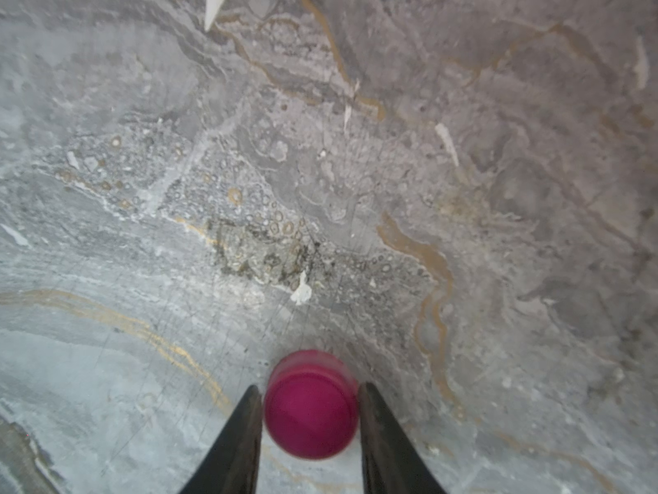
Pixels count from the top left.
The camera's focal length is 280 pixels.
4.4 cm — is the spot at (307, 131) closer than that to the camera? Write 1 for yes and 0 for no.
0
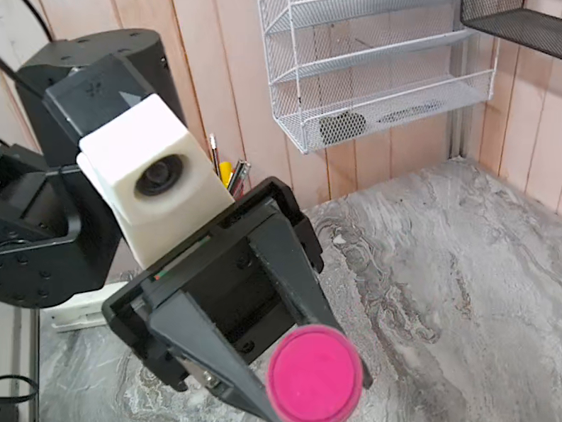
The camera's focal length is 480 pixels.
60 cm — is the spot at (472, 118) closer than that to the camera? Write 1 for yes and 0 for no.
0
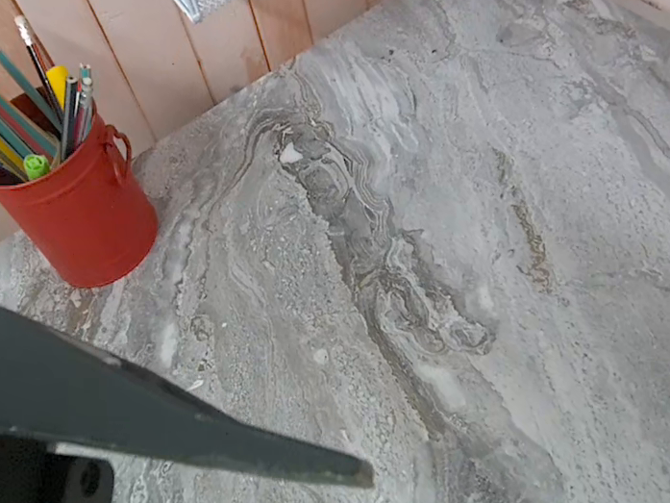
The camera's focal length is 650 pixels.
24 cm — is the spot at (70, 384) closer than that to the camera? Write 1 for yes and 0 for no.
1
